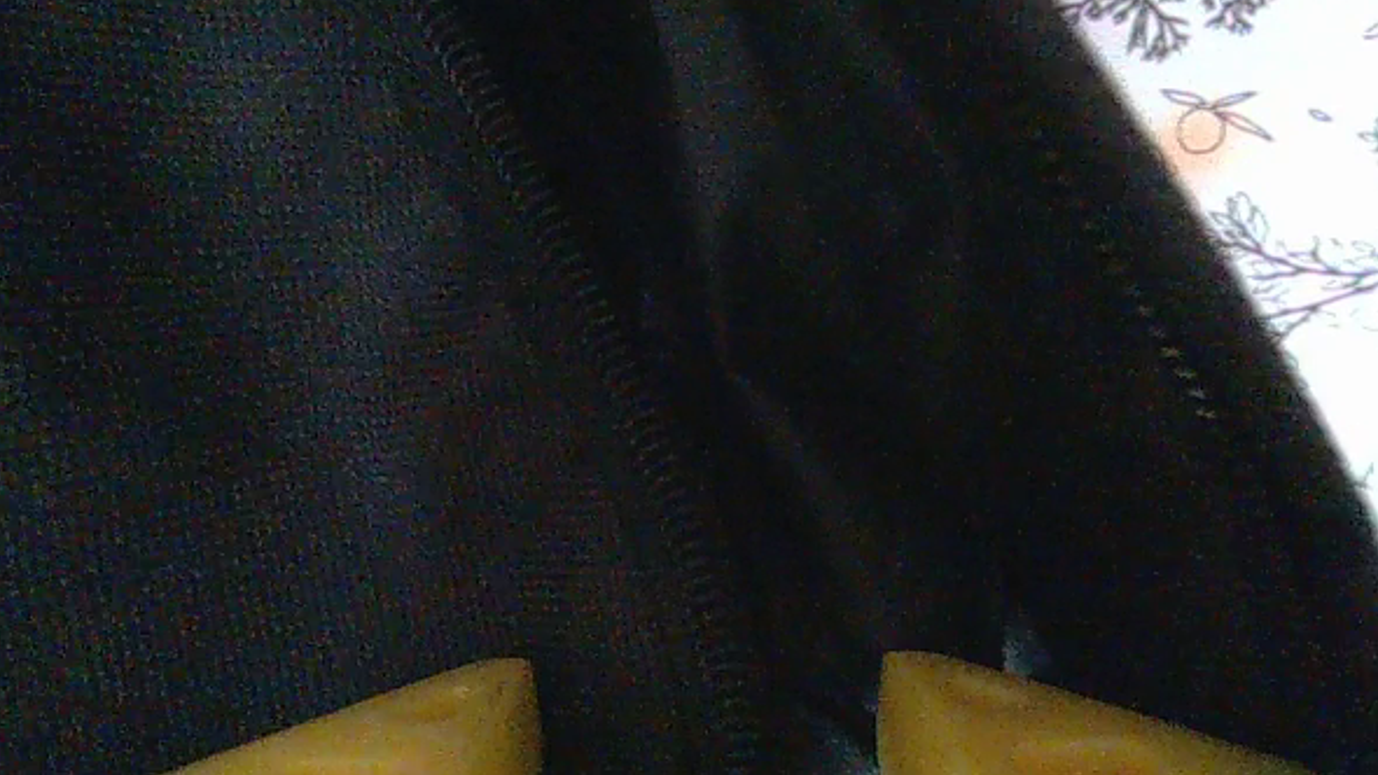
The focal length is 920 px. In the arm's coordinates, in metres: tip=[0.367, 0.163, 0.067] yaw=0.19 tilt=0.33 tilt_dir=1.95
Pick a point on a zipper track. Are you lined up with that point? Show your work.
Zipper track: pixel (734, 678)
Going straight down, the gripper lands at: (710, 688)
Error right in the picture: about 0.002 m
Error up in the picture: about 0.001 m
Picture right, in the arm's axes = (cos(yaw), sin(yaw)) = (cos(0.19), sin(0.19)) = (0.982, 0.189)
Picture up, in the arm's axes = (-sin(yaw), cos(yaw)) = (-0.189, 0.982)
Move = error right * picture right + error up * picture up = 0.002 * (0.982, 0.189) + 0.001 * (-0.189, 0.982) = (0.002, 0.001) m
Goal = tip + move = (0.367, 0.163) + (0.002, 0.001) = (0.369, 0.164) m
Length of the move = sqrt(0.002^2 + 0.001^2) = 0.002 m
Lined up (within 0.02 m)? 0.002 < 0.02, so yes
